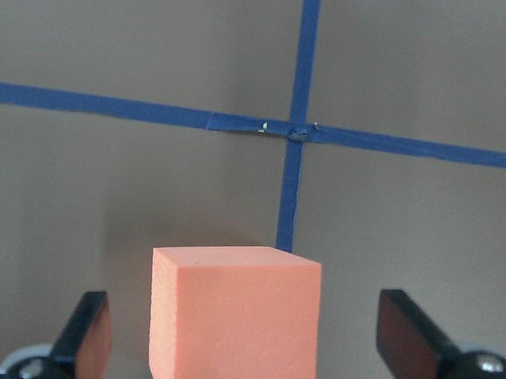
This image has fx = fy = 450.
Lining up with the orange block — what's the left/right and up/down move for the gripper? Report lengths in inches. 0.1 inches left and 0.3 inches down, roughly.
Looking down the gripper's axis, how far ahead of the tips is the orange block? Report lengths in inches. Something like 0.5 inches.
